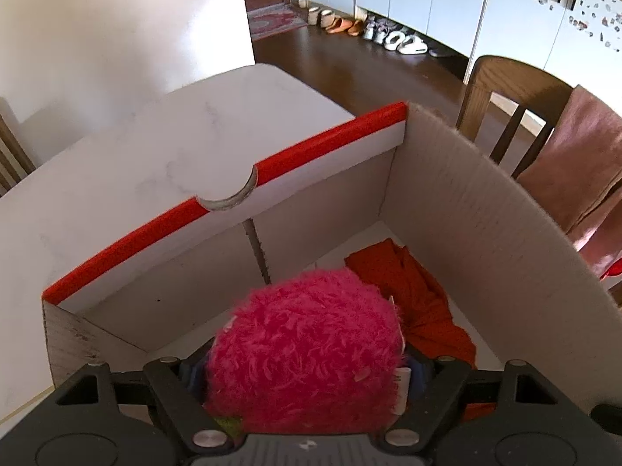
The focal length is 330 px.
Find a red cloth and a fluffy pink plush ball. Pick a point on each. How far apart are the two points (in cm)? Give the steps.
Red cloth: at (419, 296), depth ≈ 17.5 cm
Fluffy pink plush ball: at (306, 349), depth ≈ 10.2 cm
Difference across the image ≈ 6.4 cm
Depth difference = 17.5 - 10.2 = 7.3 cm
Total distance = √(difference across the image² + depth difference²) = √(6.4² + 7.3²) = 9.7 cm
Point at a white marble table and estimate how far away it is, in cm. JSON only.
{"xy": [135, 156], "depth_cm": 29.8}
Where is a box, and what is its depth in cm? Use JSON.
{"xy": [485, 217], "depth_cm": 14.7}
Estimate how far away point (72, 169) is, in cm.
30.1
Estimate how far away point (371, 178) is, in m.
0.186
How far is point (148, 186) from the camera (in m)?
0.277
